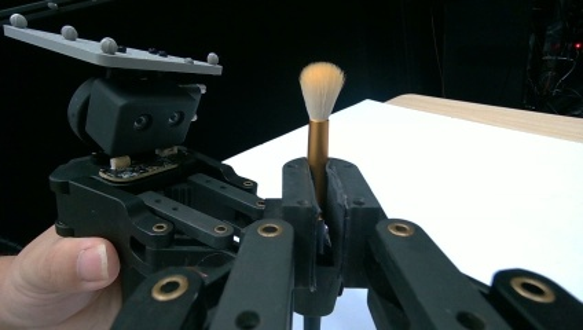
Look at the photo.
### Checking: how far is point x=37, y=300 from my camera right now? Round it.
The depth is 6 inches.

### Give me the depth of the brush near x=319, y=120. Round it.
Estimated at 4 inches.

### Camera-to-point x=530, y=274 range? Round it.
2 inches.

### Is it the case that point x=510, y=153 lies farther from the camera than point x=252, y=277?
Yes.

### Give an estimate of the distance between point x=125, y=160 and the brush near x=319, y=120. Round it.
It comes to 4 inches.

### Need depth of point x=125, y=160 from the camera. Round it.
6 inches from the camera.

### Measure point x=127, y=99 to point x=24, y=312, straight line. Round it.
About 5 inches apart.

